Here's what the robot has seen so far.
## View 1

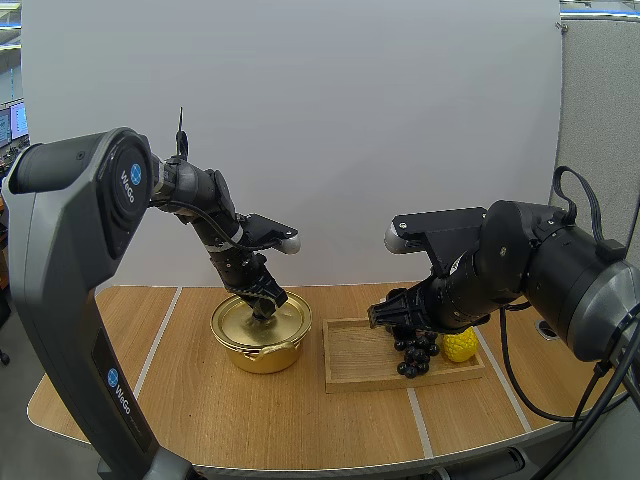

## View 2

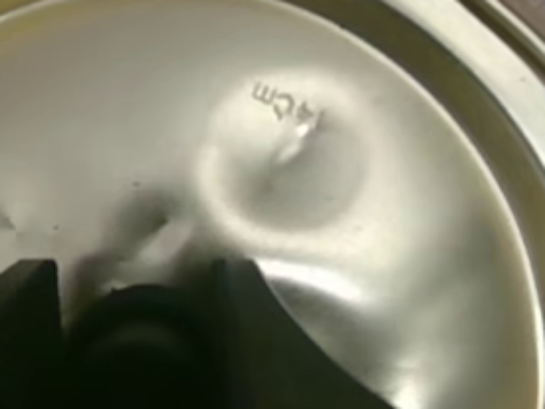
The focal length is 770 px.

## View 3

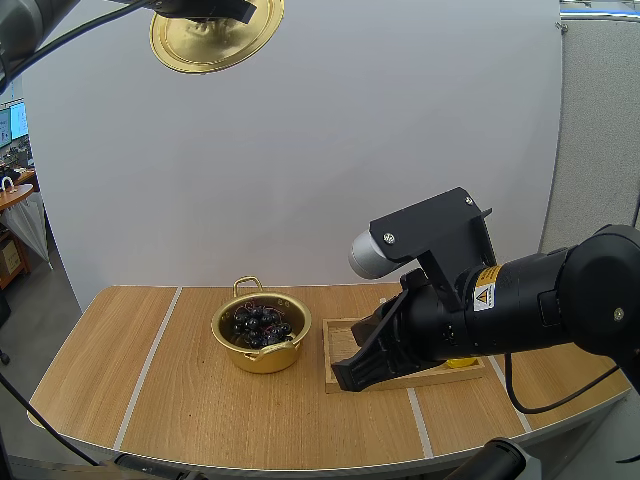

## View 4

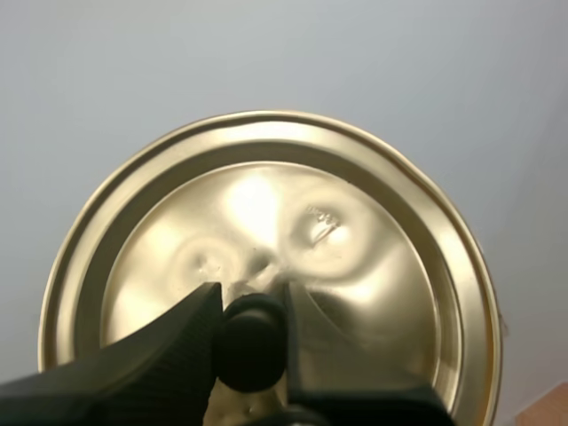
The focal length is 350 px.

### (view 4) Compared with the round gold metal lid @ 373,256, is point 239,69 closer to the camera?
No.

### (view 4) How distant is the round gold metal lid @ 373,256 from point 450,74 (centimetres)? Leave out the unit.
32.6

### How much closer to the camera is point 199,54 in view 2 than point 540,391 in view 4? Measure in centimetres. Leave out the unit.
39.0

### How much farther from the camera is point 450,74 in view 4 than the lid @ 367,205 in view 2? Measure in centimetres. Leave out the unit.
23.9

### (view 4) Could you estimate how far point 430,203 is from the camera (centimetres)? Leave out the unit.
12.8

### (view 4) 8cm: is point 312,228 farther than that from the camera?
Yes.

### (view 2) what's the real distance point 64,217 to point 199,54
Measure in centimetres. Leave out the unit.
3.7

